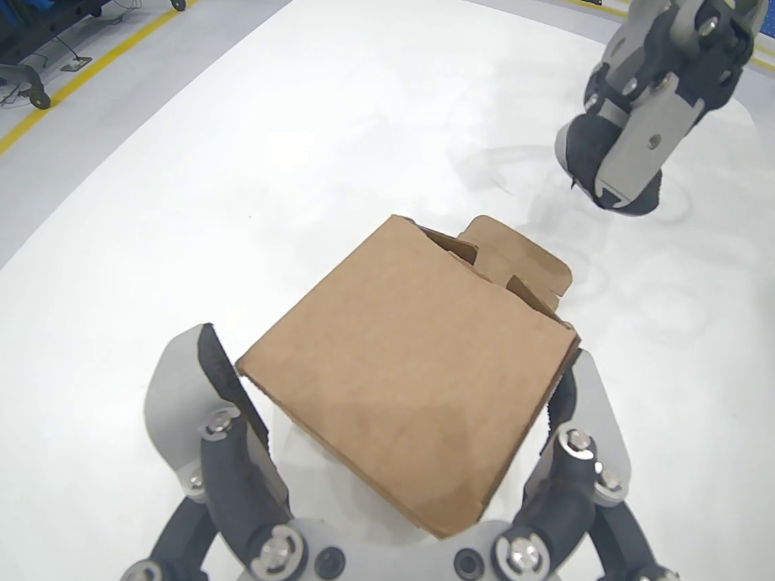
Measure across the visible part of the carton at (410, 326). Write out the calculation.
Actual size ≈ 8.2 cm
Opposite edges: (338, 265), (530, 428)
Size in pixels = √((530 − 338)² + (428 − 265)²) = 252 px
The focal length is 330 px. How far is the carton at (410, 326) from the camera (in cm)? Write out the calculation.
Distance from the camera = focal length × actual size / size in pixels = 330 × 8.2 / 252 = 10.7 cm
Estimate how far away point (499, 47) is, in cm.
35.9
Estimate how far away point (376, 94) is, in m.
0.30
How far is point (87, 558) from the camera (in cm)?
13.2
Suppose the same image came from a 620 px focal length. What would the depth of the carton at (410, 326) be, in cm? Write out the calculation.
Distance from the camera = focal length × actual size / size in pixels = 620 × 8.2 / 252 = 20.2 cm
